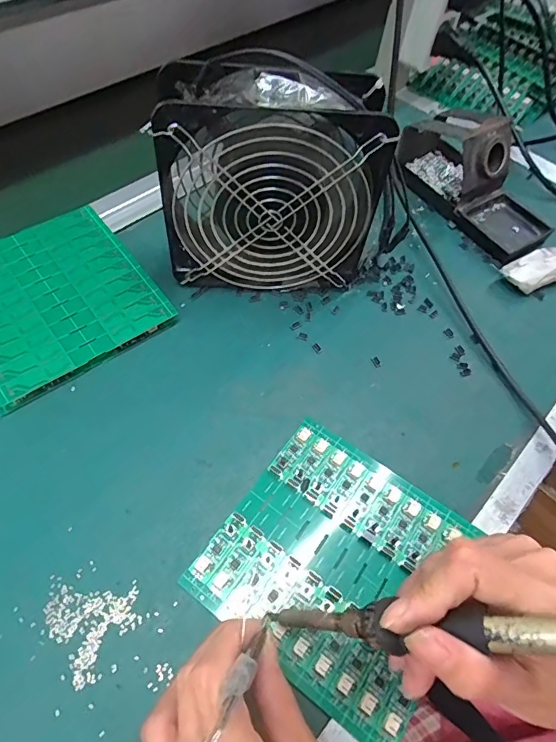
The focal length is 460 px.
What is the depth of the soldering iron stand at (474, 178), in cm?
43.1
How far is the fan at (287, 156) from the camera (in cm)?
33.3
